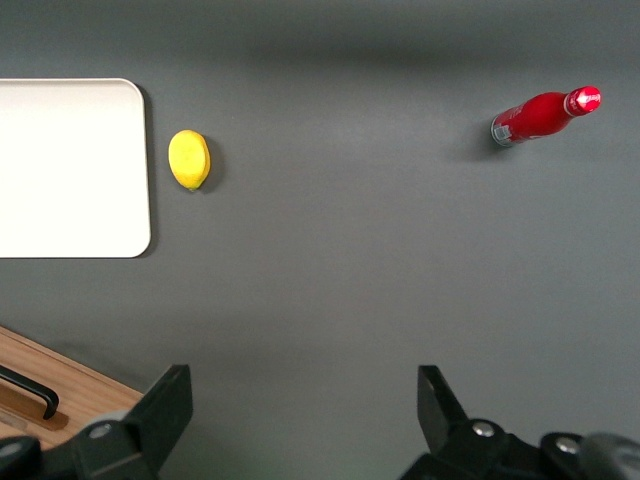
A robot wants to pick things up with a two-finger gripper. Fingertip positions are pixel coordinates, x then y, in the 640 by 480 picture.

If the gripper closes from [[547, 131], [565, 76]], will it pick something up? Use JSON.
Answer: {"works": false, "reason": "slips"}

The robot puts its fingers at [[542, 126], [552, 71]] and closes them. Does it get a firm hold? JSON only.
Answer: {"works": false, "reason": "misses"}

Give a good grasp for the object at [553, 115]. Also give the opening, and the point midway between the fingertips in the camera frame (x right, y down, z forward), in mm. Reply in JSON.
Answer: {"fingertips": [[565, 137], [568, 72]], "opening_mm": 75, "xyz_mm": [285, -159, 448]}

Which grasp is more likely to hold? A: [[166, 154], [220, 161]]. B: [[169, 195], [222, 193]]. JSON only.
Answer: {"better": "A", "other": "slips"}

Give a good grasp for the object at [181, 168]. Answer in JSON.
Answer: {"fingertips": [[167, 162], [220, 160]]}

